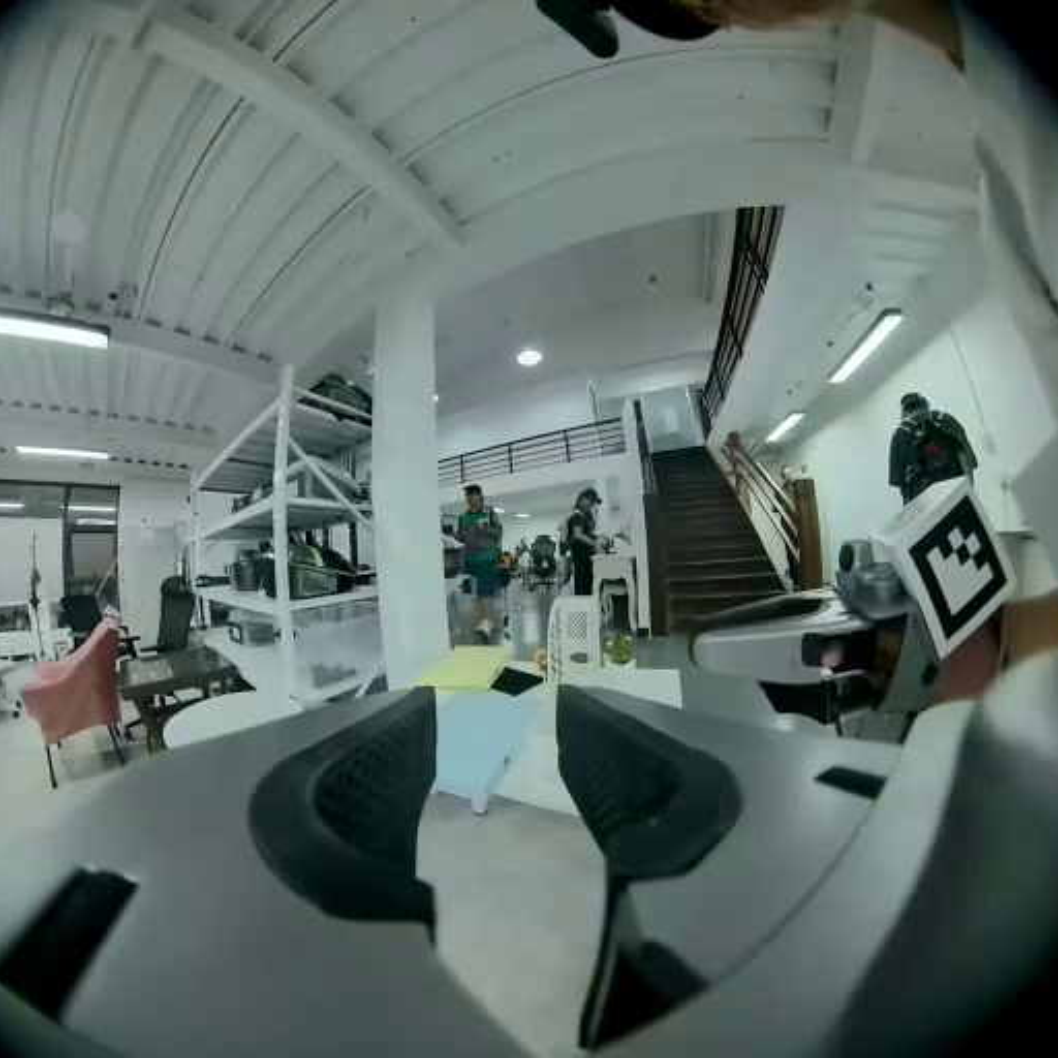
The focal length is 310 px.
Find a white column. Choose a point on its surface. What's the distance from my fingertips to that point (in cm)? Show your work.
Where the fingertips would meet: at (514, 675), depth ~ 11.0 cm
White column: at (408, 509), depth ~ 136.6 cm
Ahead = object depth - fingertip depth = 136.6 - 11.0 = 125.6 cm
Right of the fingertips ~ -38.7 cm
Down from the fingertips ~ -15.7 cm
Distance = sqrt(ahead**2 + right**2 + down**2) = sqrt(125.6**2 + (-38.7)**2 + (-15.7)**2) = 132.4 cm
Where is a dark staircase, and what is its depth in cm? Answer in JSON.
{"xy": [720, 567], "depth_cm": 290.8}
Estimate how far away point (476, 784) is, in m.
0.437
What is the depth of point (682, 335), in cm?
532.6
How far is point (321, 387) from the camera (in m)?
1.339
